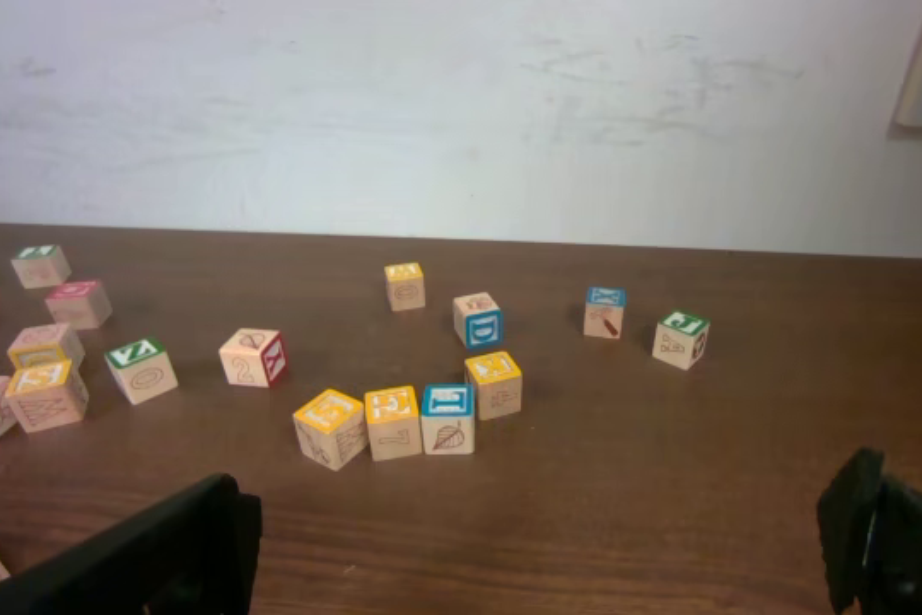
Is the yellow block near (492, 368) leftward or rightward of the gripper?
left
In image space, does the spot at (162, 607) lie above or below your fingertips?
Below
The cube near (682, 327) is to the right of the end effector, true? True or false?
True
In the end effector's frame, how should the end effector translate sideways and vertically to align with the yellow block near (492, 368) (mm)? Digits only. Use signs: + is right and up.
-17, -119
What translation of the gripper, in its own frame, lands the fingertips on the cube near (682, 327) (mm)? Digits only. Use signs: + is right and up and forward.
124, -119, 306
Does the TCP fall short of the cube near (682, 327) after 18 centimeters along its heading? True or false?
True
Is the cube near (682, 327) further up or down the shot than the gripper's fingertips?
Up
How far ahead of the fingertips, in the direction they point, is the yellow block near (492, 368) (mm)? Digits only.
246
